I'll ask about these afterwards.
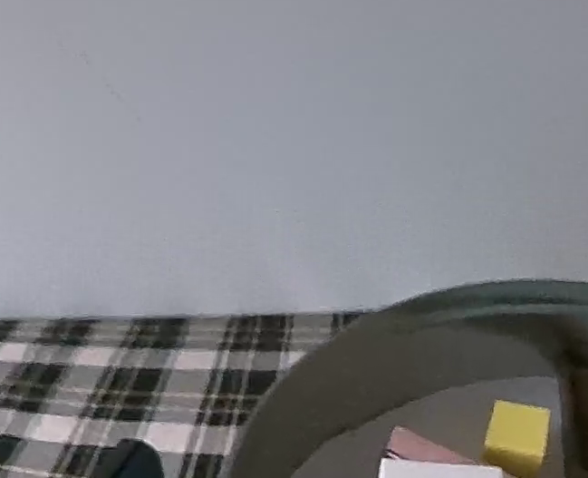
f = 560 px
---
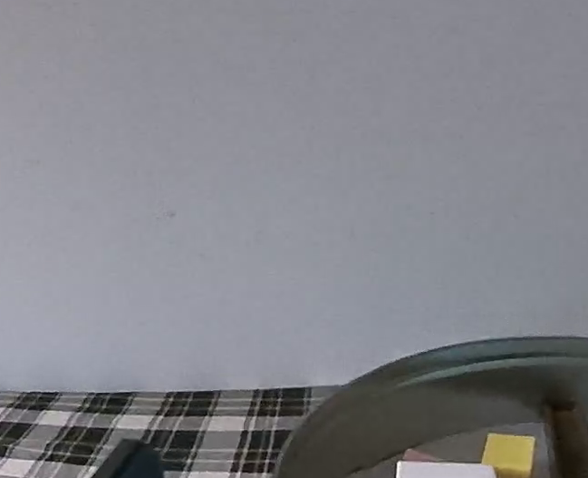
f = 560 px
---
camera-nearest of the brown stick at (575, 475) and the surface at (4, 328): The brown stick at (575, 475).
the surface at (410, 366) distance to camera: 287 mm.
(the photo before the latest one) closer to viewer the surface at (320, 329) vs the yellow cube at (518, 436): The yellow cube at (518, 436).
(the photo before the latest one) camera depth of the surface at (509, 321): 258 mm.
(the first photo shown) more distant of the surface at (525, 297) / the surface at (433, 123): The surface at (433, 123).
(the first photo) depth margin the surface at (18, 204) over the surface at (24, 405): 68 mm.
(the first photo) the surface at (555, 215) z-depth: 342 mm.
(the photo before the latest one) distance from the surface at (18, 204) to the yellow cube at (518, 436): 349 mm.
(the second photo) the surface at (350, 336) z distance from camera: 413 mm.
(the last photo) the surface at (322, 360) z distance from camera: 418 mm.
